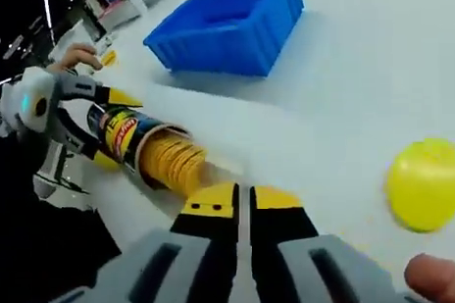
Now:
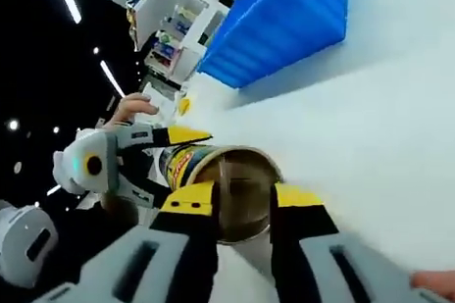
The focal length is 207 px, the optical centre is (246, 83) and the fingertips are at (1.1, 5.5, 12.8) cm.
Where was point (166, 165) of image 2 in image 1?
[103, 120]
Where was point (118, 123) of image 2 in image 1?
[64, 68]
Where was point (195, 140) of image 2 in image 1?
[130, 105]
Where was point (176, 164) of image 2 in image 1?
[120, 125]
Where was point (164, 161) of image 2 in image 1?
[97, 114]
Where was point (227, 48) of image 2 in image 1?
[179, 42]
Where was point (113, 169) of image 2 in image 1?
[53, 111]
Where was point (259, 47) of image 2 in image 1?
[202, 53]
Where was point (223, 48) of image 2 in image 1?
[175, 40]
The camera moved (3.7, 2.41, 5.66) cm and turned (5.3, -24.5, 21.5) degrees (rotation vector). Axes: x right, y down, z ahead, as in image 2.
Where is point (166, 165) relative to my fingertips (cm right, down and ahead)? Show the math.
Match in image 1: (103, 120)
Lens distortion: too large to triangulate
Estimated depth: about 19.1 cm
Right of the camera: about -8.4 cm
Down from the camera: about 8.4 cm
From the fingertips = (right, down, depth) - fingertips = (-8.4, 8.4, 19.1) - (1.1, 5.5, 12.8) = (-9.5, 2.9, 6.3) cm
Between the fingers? no
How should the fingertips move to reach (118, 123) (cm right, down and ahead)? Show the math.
Match in image 1: (64, 68)
Lens distortion: too large to triangulate
Estimated depth: about 24.3 cm
Right of the camera: about -17.8 cm
Down from the camera: about 5.4 cm
From the fingertips = (right, down, depth) - fingertips = (-17.8, 5.4, 24.3) - (1.1, 5.5, 12.8) = (-18.9, -0.1, 11.5) cm
Between the fingers? no
